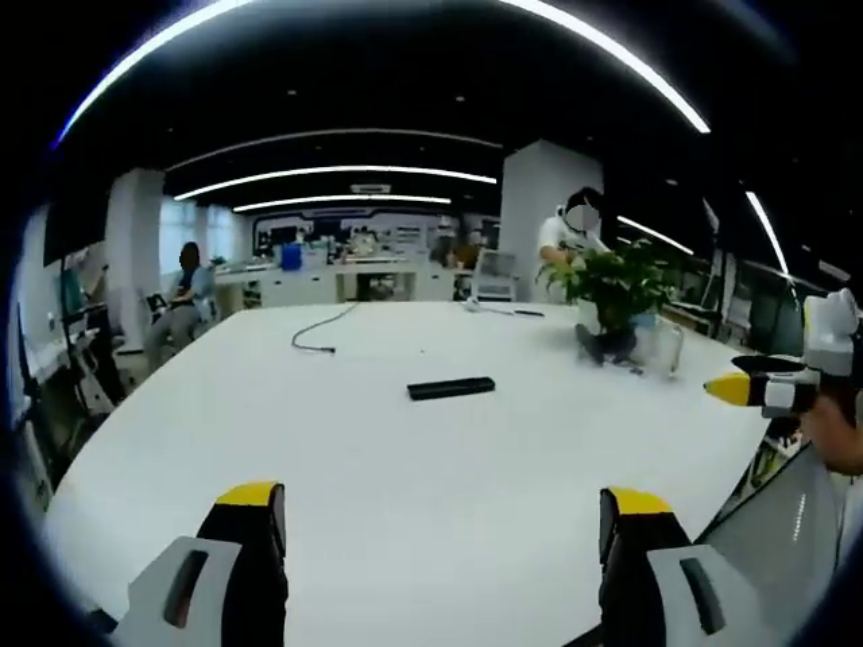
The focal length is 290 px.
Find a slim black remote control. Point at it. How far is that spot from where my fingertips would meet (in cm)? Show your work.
Where the fingertips would meet: pixel (440, 454), depth ≈ 12.4 cm
Slim black remote control: pixel (452, 388), depth ≈ 46.6 cm
Forward = object depth - fingertip depth = 46.6 - 12.4 = 34.2 cm
Right of the fingertips ≈ 1.3 cm
Down from the fingertips ≈ 2.3 cm
Distance = sqrt(forward^2 + right^2 + down^2) = sqrt(34.2^2 + 1.3^2 + 2.3^2) = 34.3 cm
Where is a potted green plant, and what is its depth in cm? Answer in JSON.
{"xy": [616, 299], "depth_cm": 65.5}
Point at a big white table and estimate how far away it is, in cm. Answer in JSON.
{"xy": [378, 472], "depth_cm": 29.0}
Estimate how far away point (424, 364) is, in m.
0.579
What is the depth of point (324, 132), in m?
2.800
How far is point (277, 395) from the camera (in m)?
0.415
